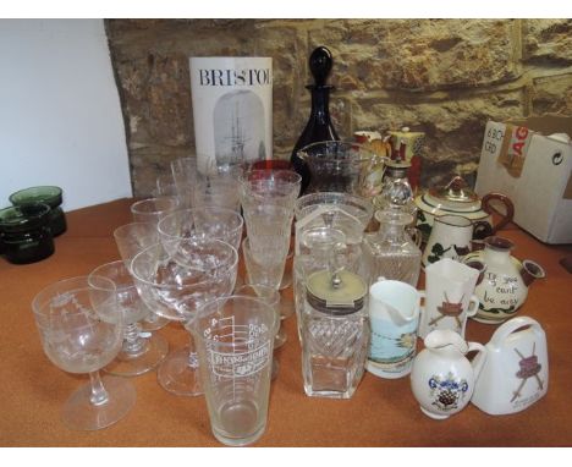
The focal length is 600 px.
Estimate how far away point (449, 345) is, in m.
0.729
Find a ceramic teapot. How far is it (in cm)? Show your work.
Position in the image: (461, 207)
Edges: (416, 204), (513, 212)
Apparent size = √((513 - 416)² + (212 - 204)²) = 97 px
Physical size ≈ 15.9 cm
Distance from the camera = focal length · physical size / apparent size = 600 · 15.9 / 97 = 98.4 cm
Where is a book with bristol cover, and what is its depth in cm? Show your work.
Position in the image: (231, 110)
Edges: (230, 165), (232, 58)
Apparent size = √((232 - 230)² + (165 - 58)²) = 107 px
Physical size ≈ 20.2 cm
Distance from the camera = focal length · physical size / apparent size = 600 · 20.2 / 107 = 113.3 cm
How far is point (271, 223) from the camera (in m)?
0.921
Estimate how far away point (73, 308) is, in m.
0.818
